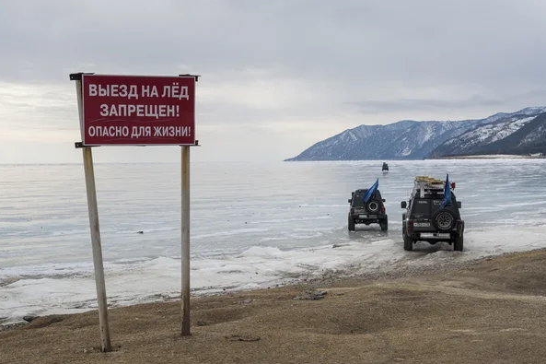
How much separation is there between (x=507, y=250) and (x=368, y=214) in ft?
21.6

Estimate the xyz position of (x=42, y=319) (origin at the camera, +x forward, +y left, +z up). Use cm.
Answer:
(991, 399, -238)

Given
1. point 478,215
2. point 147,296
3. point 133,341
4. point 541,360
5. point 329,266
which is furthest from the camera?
point 478,215

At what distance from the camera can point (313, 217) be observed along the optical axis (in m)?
28.6

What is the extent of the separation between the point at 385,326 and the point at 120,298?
250 inches

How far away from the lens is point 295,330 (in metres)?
7.36

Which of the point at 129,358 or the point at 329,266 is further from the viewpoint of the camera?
the point at 329,266

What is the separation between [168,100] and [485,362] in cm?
426

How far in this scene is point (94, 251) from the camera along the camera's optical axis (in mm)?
6096

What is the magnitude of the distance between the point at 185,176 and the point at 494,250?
1356cm

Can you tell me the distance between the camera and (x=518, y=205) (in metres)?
32.9

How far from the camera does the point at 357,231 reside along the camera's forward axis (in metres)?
23.3

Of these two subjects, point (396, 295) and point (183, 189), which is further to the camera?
point (396, 295)

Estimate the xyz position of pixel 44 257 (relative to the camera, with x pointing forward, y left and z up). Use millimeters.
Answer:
(17775, 7097, -2347)

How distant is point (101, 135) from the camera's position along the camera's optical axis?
597 centimetres

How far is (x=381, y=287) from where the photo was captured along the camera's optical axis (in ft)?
35.9

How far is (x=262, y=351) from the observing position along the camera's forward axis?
6.27m

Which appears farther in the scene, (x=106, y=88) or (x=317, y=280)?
(x=317, y=280)

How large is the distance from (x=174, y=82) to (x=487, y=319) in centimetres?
510

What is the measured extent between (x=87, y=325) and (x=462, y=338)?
5.48 m

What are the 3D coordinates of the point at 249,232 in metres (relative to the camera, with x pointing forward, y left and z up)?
(22.95, 0.96, -2.03)

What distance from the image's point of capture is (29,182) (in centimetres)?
7397

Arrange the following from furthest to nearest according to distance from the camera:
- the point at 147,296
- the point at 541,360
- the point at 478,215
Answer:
the point at 478,215
the point at 147,296
the point at 541,360
